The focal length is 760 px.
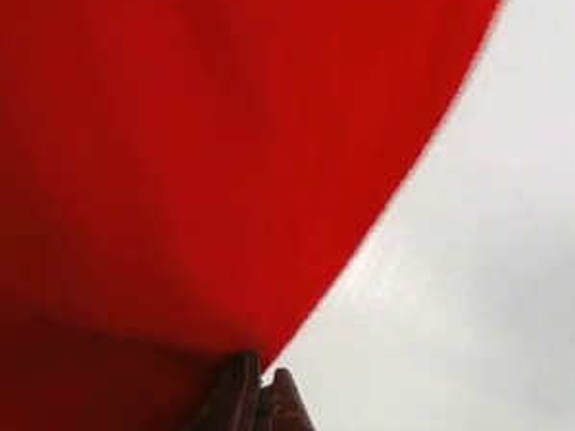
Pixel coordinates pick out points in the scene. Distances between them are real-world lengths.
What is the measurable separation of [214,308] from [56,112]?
5.5cm

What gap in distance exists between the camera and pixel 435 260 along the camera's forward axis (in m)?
0.240

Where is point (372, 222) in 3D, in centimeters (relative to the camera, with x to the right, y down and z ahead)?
(2.4, 0.2, 21.6)

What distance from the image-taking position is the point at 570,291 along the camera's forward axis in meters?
0.289

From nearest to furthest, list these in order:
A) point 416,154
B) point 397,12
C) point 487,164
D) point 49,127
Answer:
point 49,127 < point 397,12 < point 416,154 < point 487,164

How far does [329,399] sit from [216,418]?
124 mm

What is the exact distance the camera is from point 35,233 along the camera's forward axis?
14.8 cm

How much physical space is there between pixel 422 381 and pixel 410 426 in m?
0.017

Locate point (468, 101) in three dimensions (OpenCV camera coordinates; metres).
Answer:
(0.055, -0.034, 0.230)

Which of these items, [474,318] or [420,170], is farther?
[474,318]

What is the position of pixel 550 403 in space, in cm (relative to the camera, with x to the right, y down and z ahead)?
(10.9, 7.7, 30.2)

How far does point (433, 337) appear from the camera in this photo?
0.250 metres

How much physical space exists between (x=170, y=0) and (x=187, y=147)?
0.098 feet

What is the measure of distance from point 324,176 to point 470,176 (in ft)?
0.214

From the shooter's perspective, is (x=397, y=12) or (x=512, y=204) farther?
(x=512, y=204)

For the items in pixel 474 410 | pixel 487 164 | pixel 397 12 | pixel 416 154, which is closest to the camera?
pixel 397 12

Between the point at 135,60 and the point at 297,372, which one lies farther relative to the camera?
the point at 297,372

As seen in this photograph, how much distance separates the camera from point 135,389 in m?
0.156

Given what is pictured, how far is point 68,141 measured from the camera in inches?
5.86

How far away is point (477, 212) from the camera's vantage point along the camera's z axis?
0.807ft

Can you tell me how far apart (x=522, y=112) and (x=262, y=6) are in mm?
111

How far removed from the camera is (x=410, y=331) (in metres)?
0.243

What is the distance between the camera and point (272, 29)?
173mm
